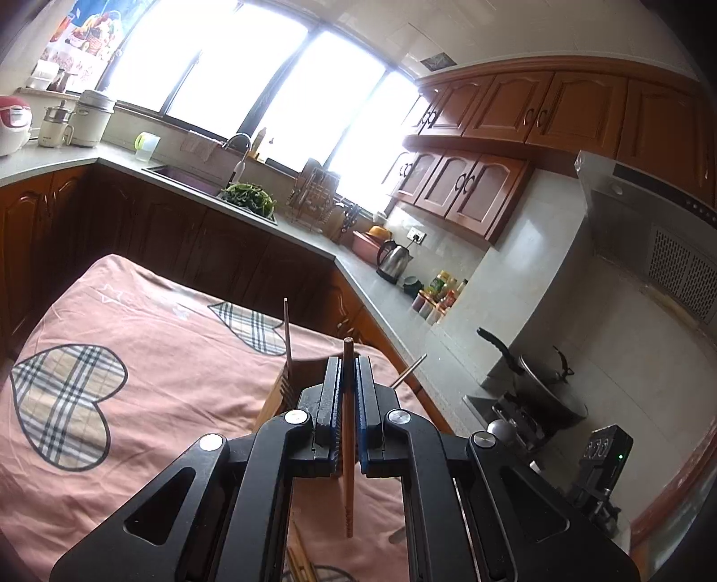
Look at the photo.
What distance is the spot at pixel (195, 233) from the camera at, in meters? 1.192 meters.
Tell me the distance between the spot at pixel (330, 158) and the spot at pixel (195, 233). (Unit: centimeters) 121.2 centimeters.
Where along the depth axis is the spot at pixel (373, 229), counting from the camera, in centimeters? 194.5 centimeters.
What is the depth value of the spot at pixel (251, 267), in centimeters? 136.9 centimeters.
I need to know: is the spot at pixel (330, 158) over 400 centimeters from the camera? No.
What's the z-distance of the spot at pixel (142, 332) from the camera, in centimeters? 37.4 centimeters.
